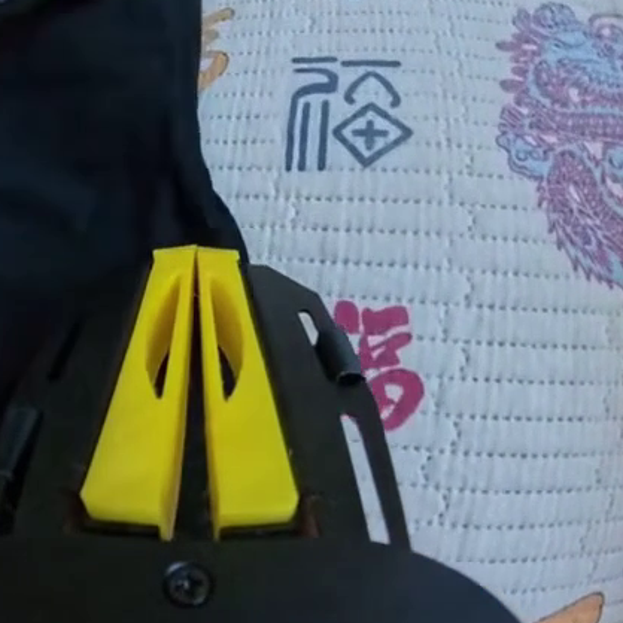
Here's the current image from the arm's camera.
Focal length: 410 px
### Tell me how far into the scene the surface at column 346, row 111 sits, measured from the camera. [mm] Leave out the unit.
157

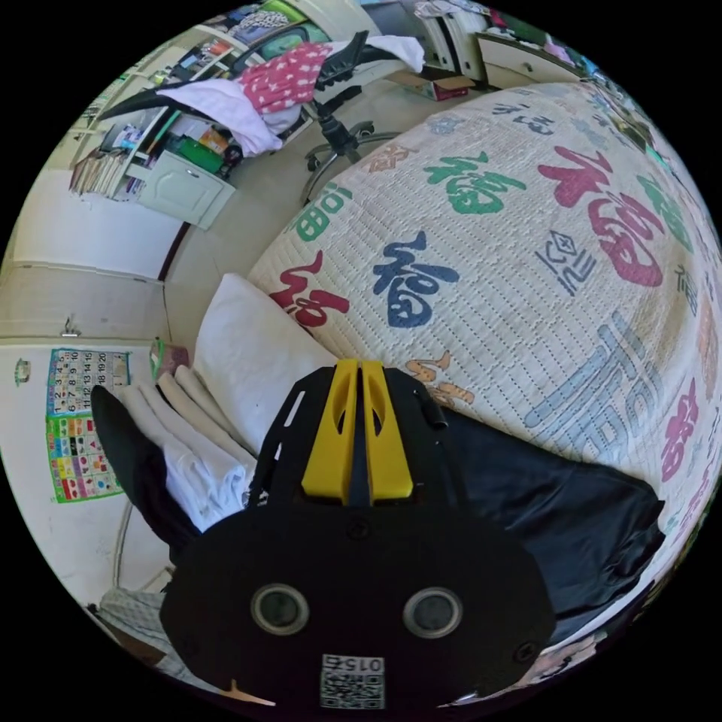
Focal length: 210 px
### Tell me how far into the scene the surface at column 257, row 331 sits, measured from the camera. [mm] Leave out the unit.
219

